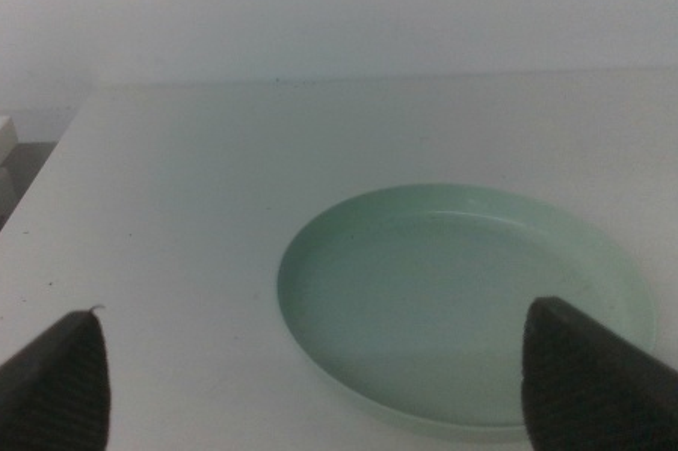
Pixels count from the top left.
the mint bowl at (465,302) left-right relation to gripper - Right
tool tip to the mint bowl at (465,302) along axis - 221mm
